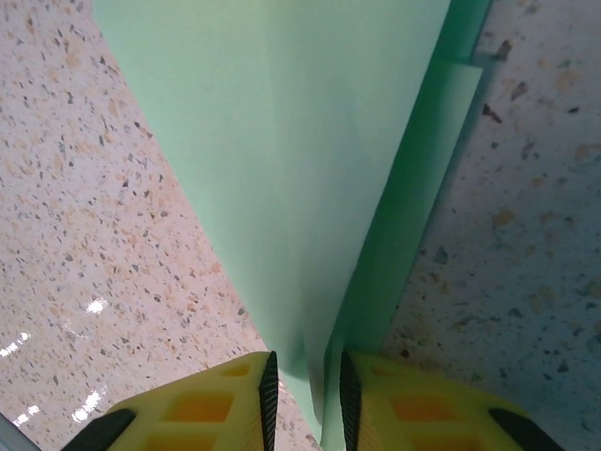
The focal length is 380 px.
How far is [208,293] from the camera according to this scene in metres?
0.111

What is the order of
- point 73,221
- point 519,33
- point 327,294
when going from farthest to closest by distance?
point 73,221 > point 327,294 > point 519,33

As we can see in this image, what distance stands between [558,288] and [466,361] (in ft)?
0.081

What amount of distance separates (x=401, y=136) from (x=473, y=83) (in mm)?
15

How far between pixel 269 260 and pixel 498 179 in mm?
54

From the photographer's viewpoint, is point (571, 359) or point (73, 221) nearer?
point (571, 359)

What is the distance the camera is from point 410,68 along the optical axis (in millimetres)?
67

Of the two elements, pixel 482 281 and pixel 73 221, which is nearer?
pixel 482 281

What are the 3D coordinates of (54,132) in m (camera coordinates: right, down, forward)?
(-0.082, -0.031, 0.125)

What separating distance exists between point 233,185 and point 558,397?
84 mm

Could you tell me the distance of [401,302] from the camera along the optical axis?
0.084 m

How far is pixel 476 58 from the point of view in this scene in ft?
0.215

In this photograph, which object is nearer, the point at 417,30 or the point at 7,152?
the point at 417,30

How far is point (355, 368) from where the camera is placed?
0.078 metres

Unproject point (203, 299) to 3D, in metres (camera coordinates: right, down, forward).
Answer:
(-0.029, 0.022, 0.113)

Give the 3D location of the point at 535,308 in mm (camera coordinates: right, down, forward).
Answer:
(46, 16, 71)

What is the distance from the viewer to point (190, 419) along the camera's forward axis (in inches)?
2.77

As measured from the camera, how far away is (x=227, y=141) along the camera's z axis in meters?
0.091

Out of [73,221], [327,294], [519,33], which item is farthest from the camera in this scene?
[73,221]

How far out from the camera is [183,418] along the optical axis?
0.069 m

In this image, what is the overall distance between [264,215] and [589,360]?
73 millimetres

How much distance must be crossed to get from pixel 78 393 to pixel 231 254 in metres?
0.123

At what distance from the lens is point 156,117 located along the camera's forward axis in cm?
10.2
